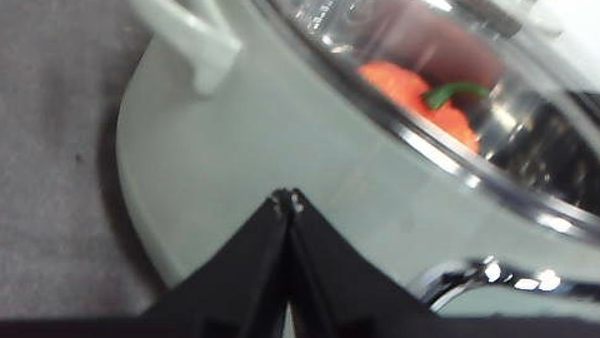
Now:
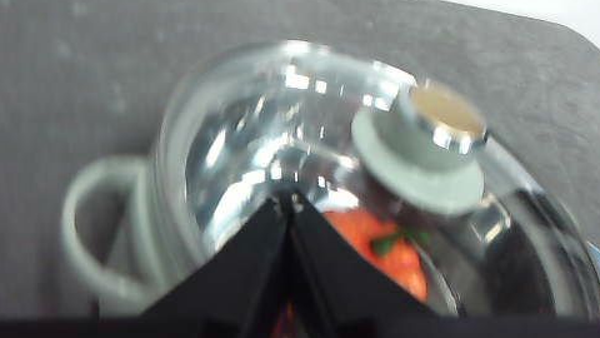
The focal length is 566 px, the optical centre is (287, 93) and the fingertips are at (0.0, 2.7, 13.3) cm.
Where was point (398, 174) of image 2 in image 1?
out of view
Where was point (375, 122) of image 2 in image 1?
out of view
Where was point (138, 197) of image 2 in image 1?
out of view
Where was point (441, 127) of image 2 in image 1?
out of view
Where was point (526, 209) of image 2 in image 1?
[577, 106]
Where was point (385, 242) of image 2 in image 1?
[439, 94]
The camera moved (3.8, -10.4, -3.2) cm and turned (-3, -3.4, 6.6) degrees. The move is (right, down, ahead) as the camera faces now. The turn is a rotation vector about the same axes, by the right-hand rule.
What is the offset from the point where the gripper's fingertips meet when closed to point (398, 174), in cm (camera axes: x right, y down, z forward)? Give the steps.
Same point in image 1: out of view, so can't triangulate
Estimated depth ≈ 25.8 cm
Right of the camera = (x - centre x) * depth / focal length = (398 - 287) * 25.8 / 566 = 5.1 cm
Down from the camera = (y - centre y) * depth / focal length = (174 - 93) * 25.8 / 566 = 3.7 cm
From the fingertips = (right, down, depth) - fingertips = (5.1, 3.7, 25.8) - (0.0, 2.7, 13.3) = (5.1, 1.0, 12.5) cm
Between the fingers? no
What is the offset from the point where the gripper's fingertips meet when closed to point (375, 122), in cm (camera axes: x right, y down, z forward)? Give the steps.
Same point in image 1: out of view, so can't triangulate
Estimated depth ≈ 28.1 cm
Right of the camera = (x - centre x) * depth / focal length = (375 - 287) * 28.1 / 566 = 4.4 cm
Down from the camera = (y - centre y) * depth / focal length = (122 - 93) * 28.1 / 566 = 1.4 cm
From the fingertips = (right, down, depth) - fingertips = (4.4, 1.4, 28.1) - (0.0, 2.7, 13.3) = (4.4, -1.3, 14.8) cm
Between the fingers? no
